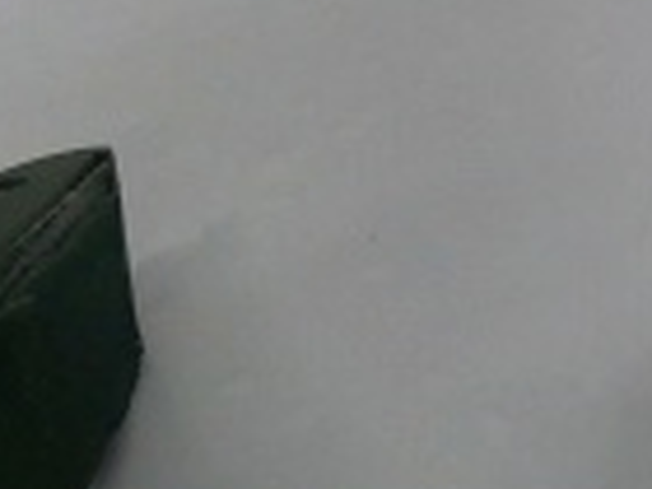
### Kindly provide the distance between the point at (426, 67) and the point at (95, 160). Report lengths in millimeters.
43 millimeters

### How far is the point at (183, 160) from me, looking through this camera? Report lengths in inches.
4.5 inches

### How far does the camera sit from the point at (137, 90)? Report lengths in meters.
0.119 meters

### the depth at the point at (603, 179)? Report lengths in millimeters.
109 millimeters

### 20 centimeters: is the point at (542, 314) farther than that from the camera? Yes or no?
no

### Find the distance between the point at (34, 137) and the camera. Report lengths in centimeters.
11.8 centimeters

